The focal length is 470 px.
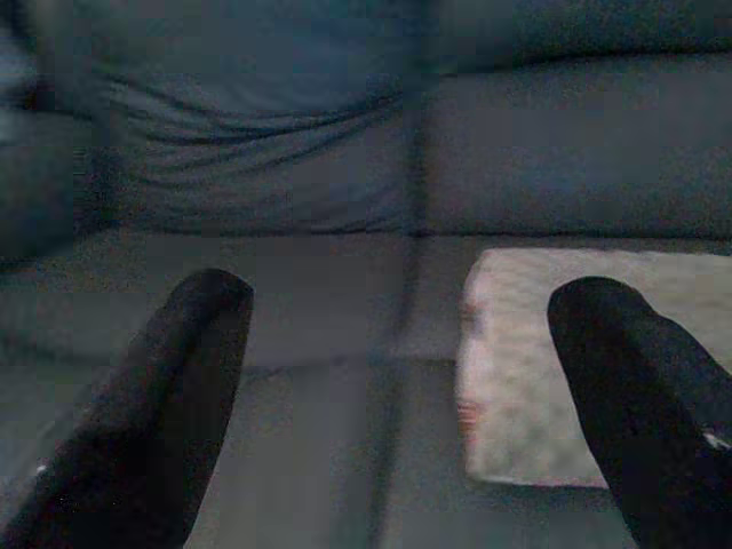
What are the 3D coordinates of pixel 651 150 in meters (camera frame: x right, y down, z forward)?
(0.375, -0.167, 0.615)

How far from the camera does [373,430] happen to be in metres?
0.35

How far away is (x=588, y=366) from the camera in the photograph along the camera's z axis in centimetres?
8.7

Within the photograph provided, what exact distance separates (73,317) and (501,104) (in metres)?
0.62

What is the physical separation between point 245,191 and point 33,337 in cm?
32.4

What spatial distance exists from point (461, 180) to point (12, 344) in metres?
0.59

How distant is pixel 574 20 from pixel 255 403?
0.62m

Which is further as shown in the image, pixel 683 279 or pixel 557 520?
pixel 683 279

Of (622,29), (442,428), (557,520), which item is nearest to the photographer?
(557,520)

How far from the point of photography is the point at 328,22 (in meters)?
0.63

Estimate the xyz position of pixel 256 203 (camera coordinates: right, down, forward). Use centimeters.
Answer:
(-17.0, -10.7, 68.8)

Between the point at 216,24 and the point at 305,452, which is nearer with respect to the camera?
the point at 305,452

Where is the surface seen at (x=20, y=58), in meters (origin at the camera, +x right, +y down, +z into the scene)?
(-0.622, -0.383, 0.814)

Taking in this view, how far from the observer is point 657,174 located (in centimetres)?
61.5

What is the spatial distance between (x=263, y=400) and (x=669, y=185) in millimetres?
583

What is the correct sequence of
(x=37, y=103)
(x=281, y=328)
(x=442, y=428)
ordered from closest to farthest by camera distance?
(x=442, y=428) < (x=281, y=328) < (x=37, y=103)

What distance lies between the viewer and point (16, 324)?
51.3cm

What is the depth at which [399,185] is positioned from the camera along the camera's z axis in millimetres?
693

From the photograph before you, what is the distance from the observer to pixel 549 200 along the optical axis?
2.113 feet

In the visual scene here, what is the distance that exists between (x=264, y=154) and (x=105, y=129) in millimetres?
311

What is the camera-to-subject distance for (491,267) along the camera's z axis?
1.560ft

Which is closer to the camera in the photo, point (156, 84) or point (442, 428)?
point (442, 428)

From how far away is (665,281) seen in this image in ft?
1.32
